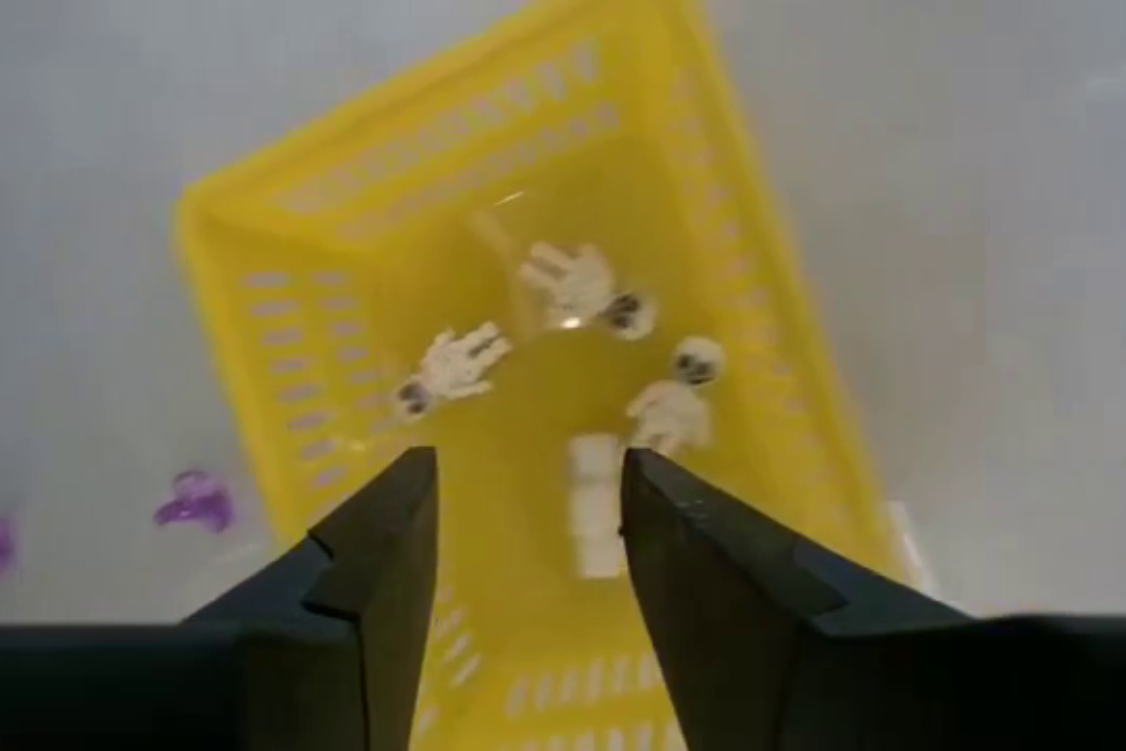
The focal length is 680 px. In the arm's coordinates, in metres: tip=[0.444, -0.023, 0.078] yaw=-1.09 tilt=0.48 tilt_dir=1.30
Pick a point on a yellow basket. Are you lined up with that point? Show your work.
Yellow basket: pixel (557, 136)
Where the gripper would land: (616, 435)
Offset right in the image ≈ -0.011 m
Offset up in the image ≈ 0.070 m
Image right, in the arm's axes = (cos(yaw), sin(yaw)) = (cos(-1.09), sin(-1.09)) = (0.462, -0.887)
Image up, in the arm's axes = (-sin(yaw), cos(yaw)) = (0.887, 0.462)
Move = offset right × image right + offset up × image up = -0.011 × (0.462, -0.887) + 0.070 × (0.887, 0.462) = (0.057, 0.042) m
Target = tip + move = (0.444, -0.023) + (0.057, 0.042) = (0.501, 0.019) m
Length of the move = √(0.057² + 0.042²) = 0.071 m
Lined up (within 0.02 m)? 0.071 ≥ 0.02, so no
